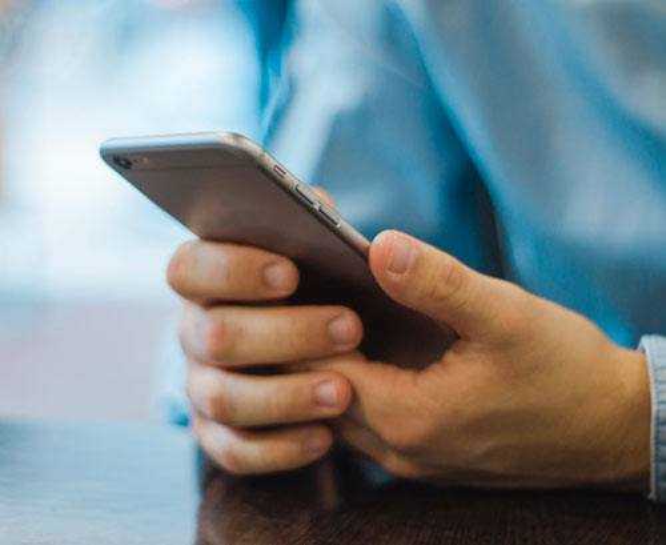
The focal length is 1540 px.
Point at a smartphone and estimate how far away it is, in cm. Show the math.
Location: (276, 225)
Endpoints: (108, 140), (444, 348)
Apparent span = √((444 − 108)² + (348 − 140)²) = 395 px
Real span ≈ 11.5 cm
Distance = focal length × real span ÷ apparent span = 1540 × 11.5 ÷ 395 = 44.8 cm
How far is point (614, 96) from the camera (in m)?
0.569
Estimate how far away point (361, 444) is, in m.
0.495
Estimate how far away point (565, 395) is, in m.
0.475
